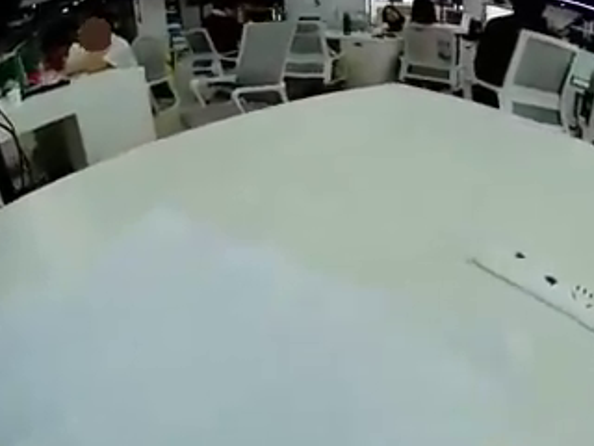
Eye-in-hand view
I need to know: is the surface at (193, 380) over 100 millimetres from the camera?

Yes.

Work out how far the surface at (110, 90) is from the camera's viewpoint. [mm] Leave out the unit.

1751

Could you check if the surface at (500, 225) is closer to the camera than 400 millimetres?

Yes.

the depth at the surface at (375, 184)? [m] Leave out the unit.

0.374

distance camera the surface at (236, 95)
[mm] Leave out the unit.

1809

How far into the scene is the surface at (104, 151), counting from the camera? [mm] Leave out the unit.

1811

